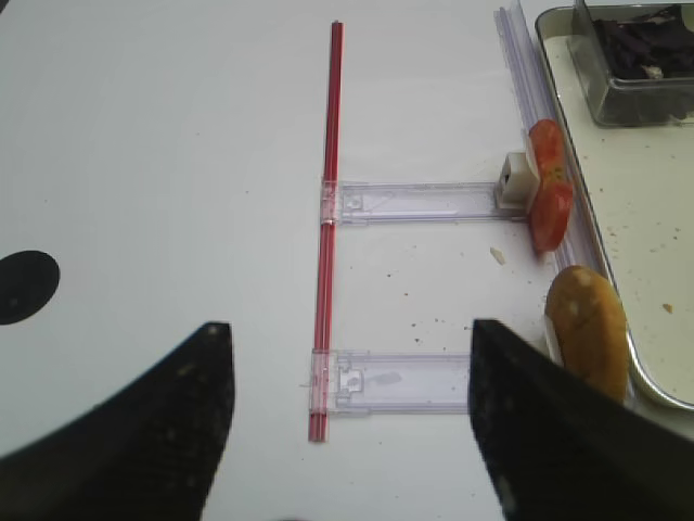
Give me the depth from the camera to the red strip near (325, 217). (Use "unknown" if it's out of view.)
About 401 millimeters.
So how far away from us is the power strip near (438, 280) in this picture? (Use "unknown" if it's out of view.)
unknown
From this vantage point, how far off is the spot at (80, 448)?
About 69 millimeters.
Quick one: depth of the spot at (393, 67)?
About 490 millimeters.
